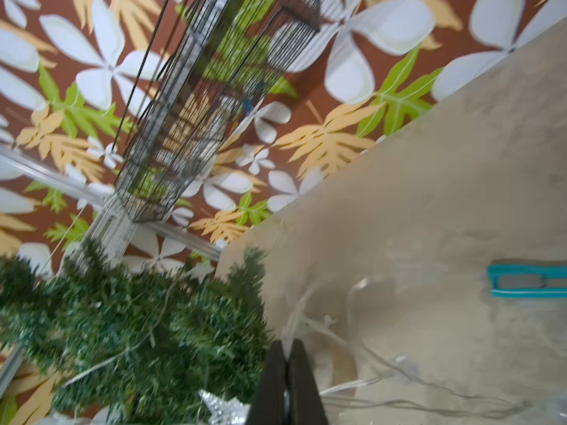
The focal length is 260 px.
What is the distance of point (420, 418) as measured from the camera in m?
0.303

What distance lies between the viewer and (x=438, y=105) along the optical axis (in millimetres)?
474

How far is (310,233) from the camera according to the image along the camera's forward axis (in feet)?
2.008

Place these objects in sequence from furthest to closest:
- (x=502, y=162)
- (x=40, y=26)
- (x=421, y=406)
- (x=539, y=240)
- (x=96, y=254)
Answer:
(x=40, y=26) > (x=502, y=162) > (x=421, y=406) > (x=539, y=240) > (x=96, y=254)

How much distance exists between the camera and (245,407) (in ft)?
0.637

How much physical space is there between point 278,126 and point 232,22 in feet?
0.680

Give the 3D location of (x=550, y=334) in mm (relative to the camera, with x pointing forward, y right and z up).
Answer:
(250, 251, -106)

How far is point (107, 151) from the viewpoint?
2.278 feet

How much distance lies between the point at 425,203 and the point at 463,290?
0.443 feet

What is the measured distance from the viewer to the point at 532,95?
35.1cm

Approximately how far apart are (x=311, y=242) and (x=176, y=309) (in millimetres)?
375

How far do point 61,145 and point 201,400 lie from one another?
76.6 centimetres

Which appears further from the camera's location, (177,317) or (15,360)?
(15,360)

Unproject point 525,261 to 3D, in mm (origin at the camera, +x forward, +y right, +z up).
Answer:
(285, 261, -49)

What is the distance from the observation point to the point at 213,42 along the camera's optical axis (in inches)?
17.23

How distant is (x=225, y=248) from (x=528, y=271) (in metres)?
0.864

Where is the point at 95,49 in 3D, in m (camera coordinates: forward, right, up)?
(0.483, -0.350, 0.283)

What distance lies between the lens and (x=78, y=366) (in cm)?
23.6

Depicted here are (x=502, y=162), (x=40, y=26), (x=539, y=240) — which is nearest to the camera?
(x=539, y=240)

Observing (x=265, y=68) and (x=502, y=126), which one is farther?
(x=265, y=68)

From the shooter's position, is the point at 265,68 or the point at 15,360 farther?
the point at 15,360

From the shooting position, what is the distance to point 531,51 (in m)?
0.377

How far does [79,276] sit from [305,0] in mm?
444
